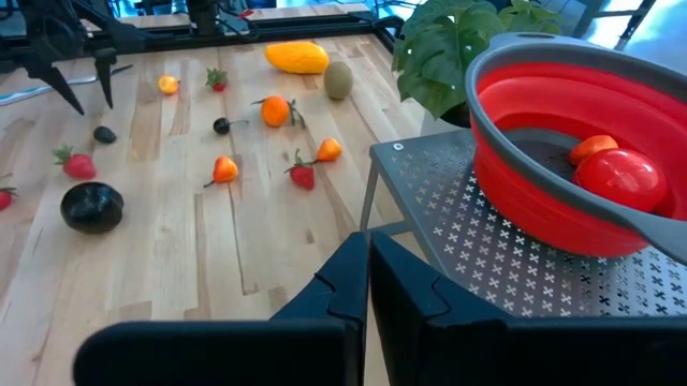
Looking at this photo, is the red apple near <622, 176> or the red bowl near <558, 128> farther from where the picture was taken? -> the red bowl
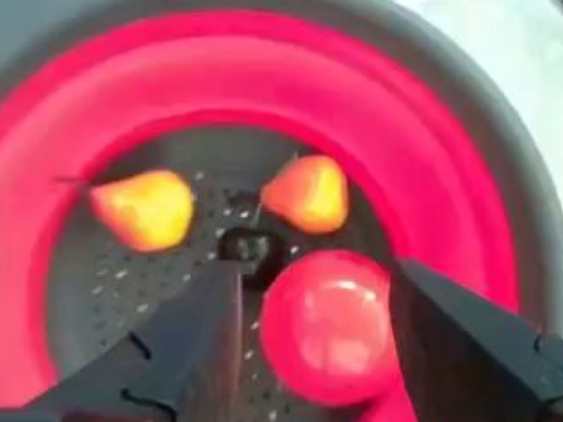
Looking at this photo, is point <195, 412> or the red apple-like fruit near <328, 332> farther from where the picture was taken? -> the red apple-like fruit near <328, 332>
